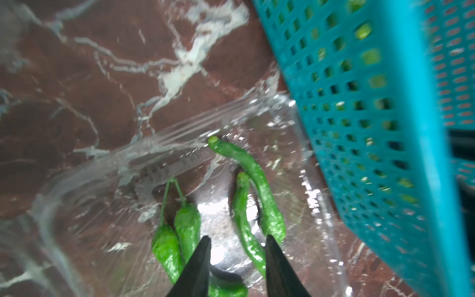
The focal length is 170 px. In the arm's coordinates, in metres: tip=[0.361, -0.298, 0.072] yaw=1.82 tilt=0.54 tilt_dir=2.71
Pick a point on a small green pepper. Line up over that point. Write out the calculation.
Small green pepper: at (165, 246)
Spot straight below the gripper: (215, 206)
Offset right in the image ~ -0.039 m
Offset up in the image ~ -0.013 m
Image right, in the arm's axes = (cos(yaw), sin(yaw)) = (cos(1.82), sin(1.82)) = (-0.247, 0.969)
Image up, in the arm's axes = (-sin(yaw), cos(yaw)) = (-0.969, -0.247)
Move = offset right * image right + offset up * image up = -0.039 * (-0.247, 0.969) + (-0.013) * (-0.969, -0.247) = (0.022, -0.035) m
Goal = tip + move = (0.361, -0.298) + (0.022, -0.035) = (0.383, -0.333) m
Length of the move = sqrt(0.022**2 + (-0.035)**2) = 0.041 m
Lined up before the move (within 0.02 m)? 0.041 >= 0.02, so no
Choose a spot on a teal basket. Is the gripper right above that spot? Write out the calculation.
Teal basket: at (363, 78)
Spot straight below the gripper: (215, 206)
Offset right in the image ~ 0.054 m
Offset up in the image ~ 0.082 m
Image right, in the arm's axes = (cos(yaw), sin(yaw)) = (cos(1.82), sin(1.82)) = (-0.247, 0.969)
Image up, in the arm's axes = (-sin(yaw), cos(yaw)) = (-0.969, -0.247)
Move = offset right * image right + offset up * image up = 0.054 * (-0.247, 0.969) + 0.082 * (-0.969, -0.247) = (-0.093, 0.032) m
Goal = tip + move = (0.361, -0.298) + (-0.093, 0.032) = (0.268, -0.266) m
Length of the move = sqrt((-0.093)**2 + 0.032**2) = 0.098 m
Lined up (within 0.02 m)? 0.098 >= 0.02, so no
